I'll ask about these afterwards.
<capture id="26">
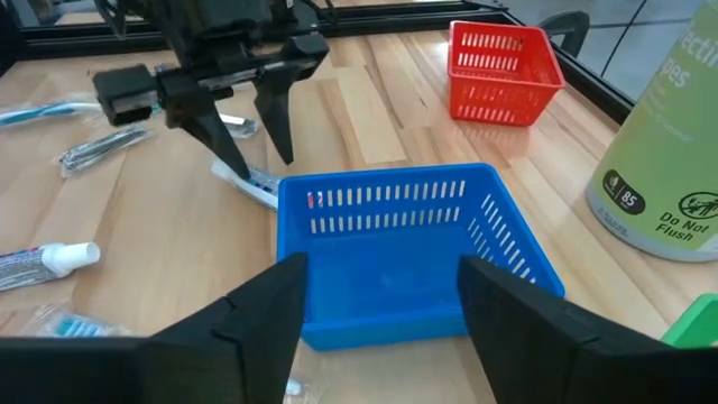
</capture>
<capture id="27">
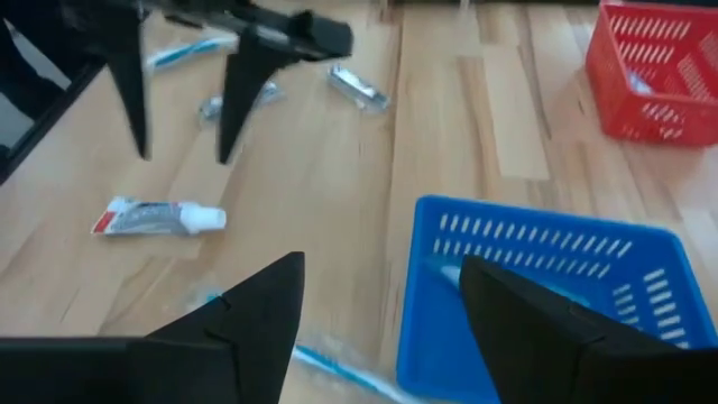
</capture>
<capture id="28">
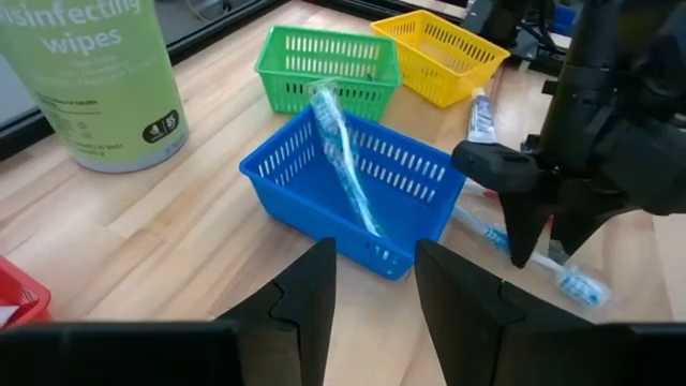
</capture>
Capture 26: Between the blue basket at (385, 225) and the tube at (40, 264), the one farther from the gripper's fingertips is the tube.
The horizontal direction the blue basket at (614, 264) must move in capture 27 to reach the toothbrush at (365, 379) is left.
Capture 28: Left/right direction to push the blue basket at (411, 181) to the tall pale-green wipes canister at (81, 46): left.
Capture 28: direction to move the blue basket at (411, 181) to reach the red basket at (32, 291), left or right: left
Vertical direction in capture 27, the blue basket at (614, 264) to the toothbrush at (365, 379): down.
